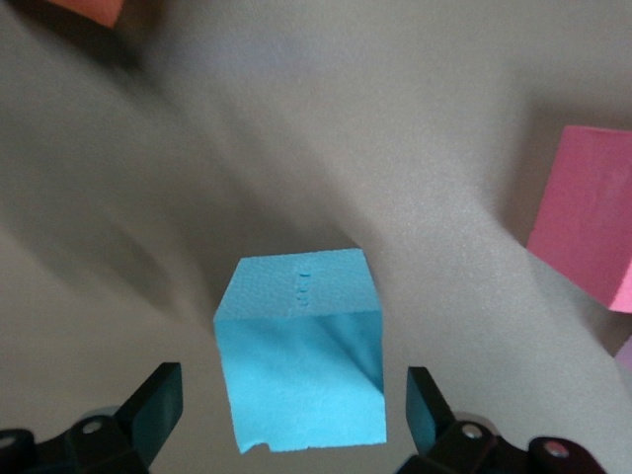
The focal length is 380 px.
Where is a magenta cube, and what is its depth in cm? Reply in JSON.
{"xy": [583, 231], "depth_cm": 14.9}
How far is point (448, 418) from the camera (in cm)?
10.5
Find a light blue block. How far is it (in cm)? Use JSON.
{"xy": [299, 315], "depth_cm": 12.8}
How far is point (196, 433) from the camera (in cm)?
21.8
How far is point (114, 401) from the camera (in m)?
0.212
